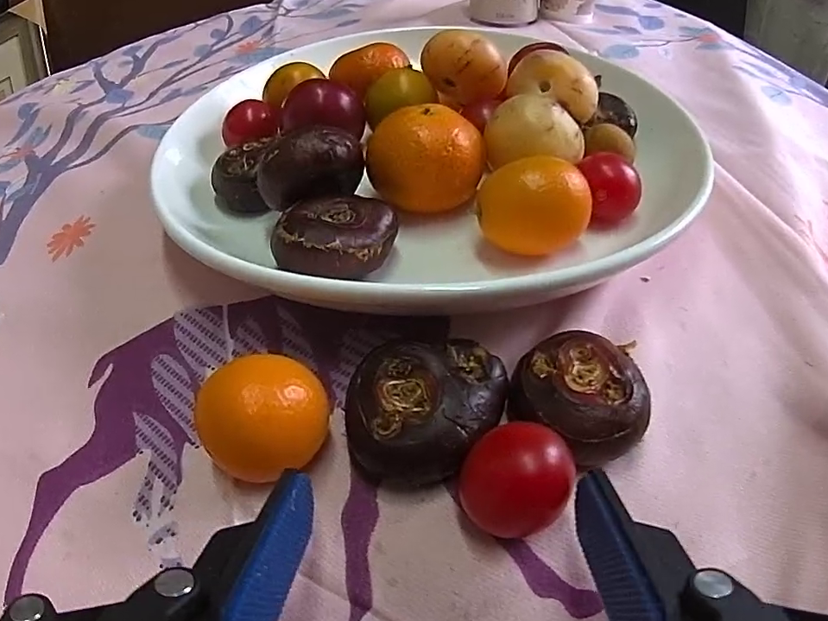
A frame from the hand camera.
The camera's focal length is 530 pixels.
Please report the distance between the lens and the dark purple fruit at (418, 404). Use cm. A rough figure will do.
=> 14 centimeters from the camera.
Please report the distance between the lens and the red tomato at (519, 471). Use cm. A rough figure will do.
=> 12 centimeters from the camera.
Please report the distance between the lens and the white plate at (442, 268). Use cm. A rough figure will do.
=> 19 centimeters from the camera.
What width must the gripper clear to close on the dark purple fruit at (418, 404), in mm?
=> My estimate is 42 millimeters.
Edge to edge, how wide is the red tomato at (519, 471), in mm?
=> It measures about 29 millimeters.
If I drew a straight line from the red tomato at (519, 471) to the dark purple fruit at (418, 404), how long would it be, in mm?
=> Roughly 33 millimeters.
